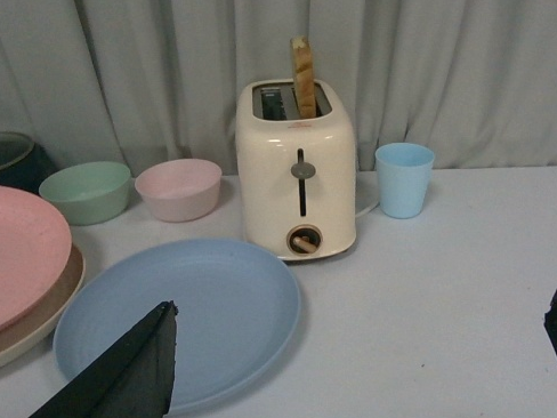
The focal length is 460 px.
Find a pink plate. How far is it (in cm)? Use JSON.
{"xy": [5, 239], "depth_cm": 52.4}
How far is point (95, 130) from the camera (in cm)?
66.2
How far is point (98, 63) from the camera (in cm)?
61.5
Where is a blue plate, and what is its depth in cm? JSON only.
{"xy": [235, 296], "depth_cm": 47.9}
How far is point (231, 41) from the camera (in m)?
0.61
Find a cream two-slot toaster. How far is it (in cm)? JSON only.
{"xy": [297, 162], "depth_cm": 46.2}
